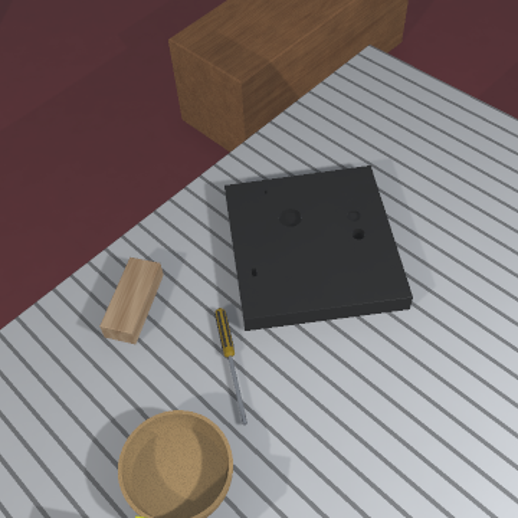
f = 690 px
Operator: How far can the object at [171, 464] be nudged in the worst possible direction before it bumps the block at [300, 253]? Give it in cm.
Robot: 12.2
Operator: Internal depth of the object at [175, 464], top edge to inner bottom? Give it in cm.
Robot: 2.6
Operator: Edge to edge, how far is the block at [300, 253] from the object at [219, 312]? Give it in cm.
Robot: 1.6
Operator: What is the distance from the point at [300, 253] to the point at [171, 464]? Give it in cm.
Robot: 28.2
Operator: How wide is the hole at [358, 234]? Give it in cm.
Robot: 1.6
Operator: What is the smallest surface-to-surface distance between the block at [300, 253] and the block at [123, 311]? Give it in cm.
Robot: 8.9
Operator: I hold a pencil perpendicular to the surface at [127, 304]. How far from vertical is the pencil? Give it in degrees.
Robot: 0
